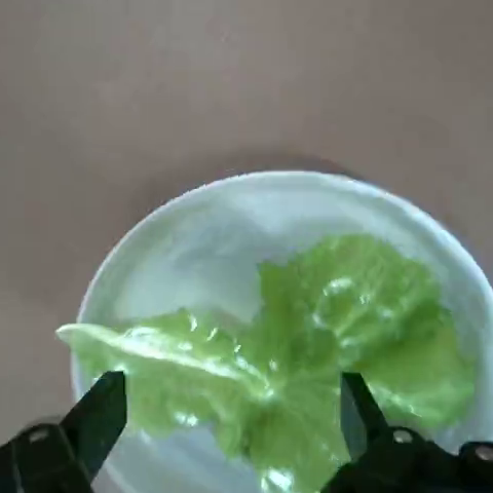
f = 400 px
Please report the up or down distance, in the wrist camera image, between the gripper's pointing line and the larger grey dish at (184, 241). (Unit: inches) up: 2.1
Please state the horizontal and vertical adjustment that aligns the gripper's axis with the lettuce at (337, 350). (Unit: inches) right: 1.7, up: 0.3
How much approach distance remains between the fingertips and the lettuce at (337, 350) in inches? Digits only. 0.6
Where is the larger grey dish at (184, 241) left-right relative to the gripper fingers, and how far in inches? left: 0.9
